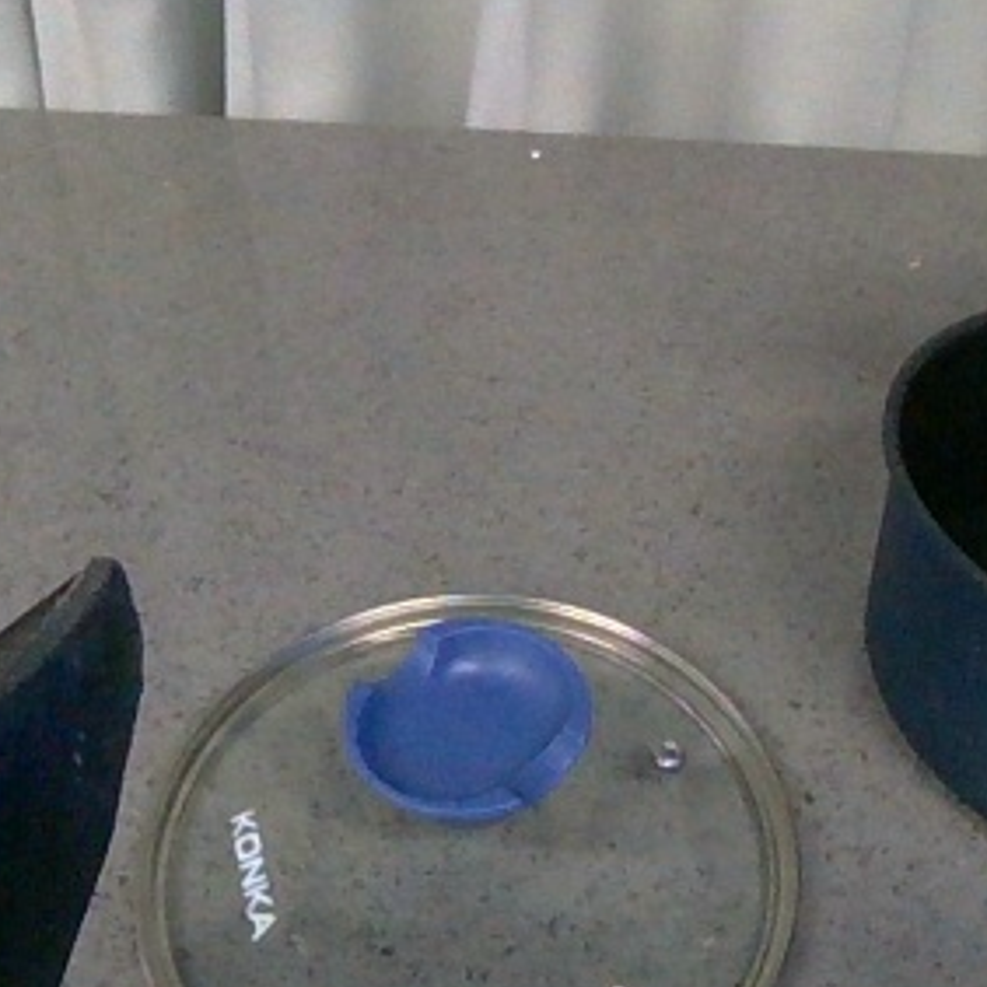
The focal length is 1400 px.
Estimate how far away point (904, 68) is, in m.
0.709
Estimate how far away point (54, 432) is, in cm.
51.3
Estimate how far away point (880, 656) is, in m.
0.401
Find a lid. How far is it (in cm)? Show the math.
Pixel: (477, 862)
Endpoints: (148, 871), (796, 871)
Size in the image = 796 − 148 = 648 px
True size ≈ 16.3 cm
Depth = focal length × true size ÷ size in the image = 1400 × 16.3 ÷ 648 = 35.2 cm
